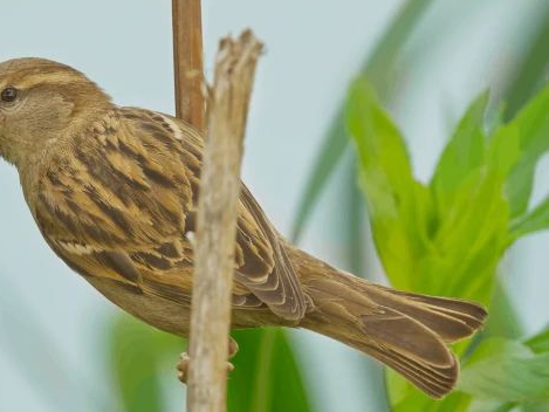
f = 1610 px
How far is the green leaf @ <389, 186> from me, looking through this camera?
A) 133mm B) 241mm C) 438mm
Answer:
C)
What is the depth value of the brown bird @ <151, 222>?
A) 399mm B) 861mm
Answer:
A)
